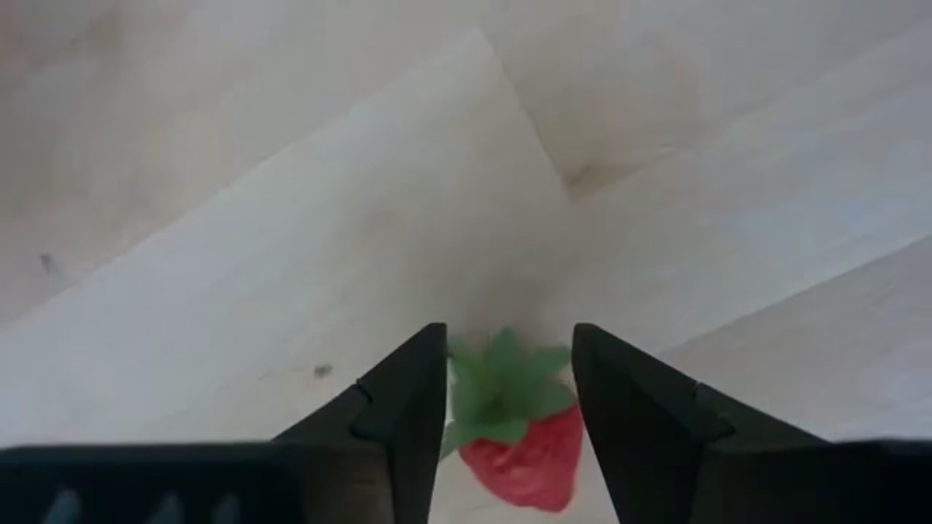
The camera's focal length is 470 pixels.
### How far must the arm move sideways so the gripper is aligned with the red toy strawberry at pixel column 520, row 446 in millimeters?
right: 3

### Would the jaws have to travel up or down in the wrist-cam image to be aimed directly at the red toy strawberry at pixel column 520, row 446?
down

